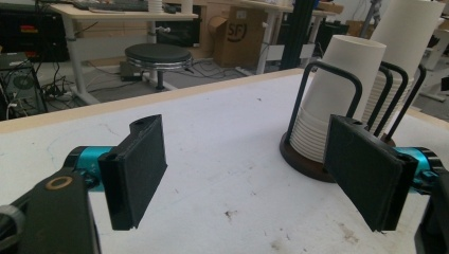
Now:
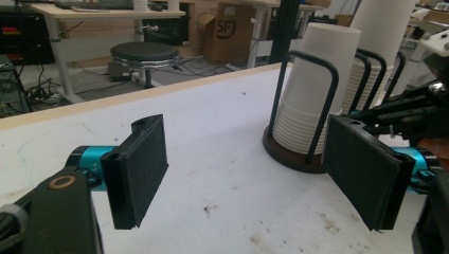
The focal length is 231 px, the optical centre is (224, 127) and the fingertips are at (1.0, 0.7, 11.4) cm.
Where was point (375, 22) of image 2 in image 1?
[397, 36]
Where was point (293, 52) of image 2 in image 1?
[316, 63]
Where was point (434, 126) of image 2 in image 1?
out of view
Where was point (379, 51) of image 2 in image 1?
[401, 64]
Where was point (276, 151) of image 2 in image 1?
[294, 159]
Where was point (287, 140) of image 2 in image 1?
[306, 148]
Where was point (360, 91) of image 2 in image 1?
[381, 103]
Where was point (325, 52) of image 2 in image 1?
[349, 64]
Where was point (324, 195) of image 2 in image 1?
[342, 204]
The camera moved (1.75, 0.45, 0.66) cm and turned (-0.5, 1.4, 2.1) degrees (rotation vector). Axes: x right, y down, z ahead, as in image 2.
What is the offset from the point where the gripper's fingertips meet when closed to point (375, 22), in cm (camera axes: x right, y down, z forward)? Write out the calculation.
Match in image 1: (397, 36)
Lens distortion: small
Corrected for the turn = (397, 36) rotated by (0.5, -1.4, -2.1) degrees = (386, 29)
Parallax in x = 386 - 375 = 11 px
Pixels from centre = 386 - 224 = 162 px
Depth = (focal length × move right - pixels from centre × move ahead) / parallax = (231 × 1.75 - 162 × 0.66) / 11 = (404.25 - 106.92) / 11 = 297.33 / 11 = 27.0 cm
Right of the camera ≈ 17.9 cm
Down from the camera ≈ -12.4 cm
Offset = (right, down, depth) - fingertips = (17.9, -12.4, 27.0) - (1.0, 0.7, 11.4) = (16.9, -13.1, 15.6) cm
If I closed now, would that point be between the fingertips? no
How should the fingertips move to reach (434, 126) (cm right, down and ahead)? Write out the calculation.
Match in image 1: out of view, so can't triangulate
Depth ≈ 21.7 cm
Right of the camera ≈ 20.0 cm
Down from the camera ≈ -0.1 cm
Offset = (right, down, depth) - fingertips = (20.0, -0.1, 21.7) - (1.0, 0.7, 11.4) = (19.0, -0.8, 10.3) cm
If I closed now, would that point be between the fingertips? no
